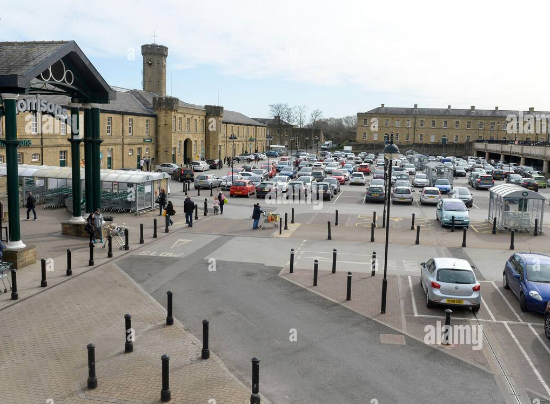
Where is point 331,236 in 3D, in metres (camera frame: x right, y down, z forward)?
(2.59, 1.60, 24.07)

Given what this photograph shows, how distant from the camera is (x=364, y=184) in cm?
5028

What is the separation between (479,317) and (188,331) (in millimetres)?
7559

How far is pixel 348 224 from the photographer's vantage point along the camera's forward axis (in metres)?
27.8

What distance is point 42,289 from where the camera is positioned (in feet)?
50.1

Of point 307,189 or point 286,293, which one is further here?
point 307,189

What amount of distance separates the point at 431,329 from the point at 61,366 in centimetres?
833

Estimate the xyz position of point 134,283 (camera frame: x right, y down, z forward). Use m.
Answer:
(-4.30, 2.49, 16.21)

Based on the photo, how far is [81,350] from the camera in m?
11.1

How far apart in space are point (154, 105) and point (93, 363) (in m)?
53.9

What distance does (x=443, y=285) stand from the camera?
13808 millimetres

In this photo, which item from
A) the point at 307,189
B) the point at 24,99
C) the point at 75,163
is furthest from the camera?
the point at 307,189

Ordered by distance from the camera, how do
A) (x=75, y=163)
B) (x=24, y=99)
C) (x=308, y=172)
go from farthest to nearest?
(x=308, y=172), (x=75, y=163), (x=24, y=99)

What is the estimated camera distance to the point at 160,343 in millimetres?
11502

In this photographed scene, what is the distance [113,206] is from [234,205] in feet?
25.5

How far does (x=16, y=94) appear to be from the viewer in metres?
17.2

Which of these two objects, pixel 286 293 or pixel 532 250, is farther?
pixel 532 250

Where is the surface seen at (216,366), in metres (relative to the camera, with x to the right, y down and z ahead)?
(-1.16, 3.26, 10.38)

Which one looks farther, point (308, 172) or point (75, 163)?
point (308, 172)

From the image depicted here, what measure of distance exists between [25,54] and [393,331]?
14894mm

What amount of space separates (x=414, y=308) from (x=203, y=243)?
10.7 meters

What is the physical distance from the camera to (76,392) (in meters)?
9.28

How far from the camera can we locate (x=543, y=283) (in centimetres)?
1400
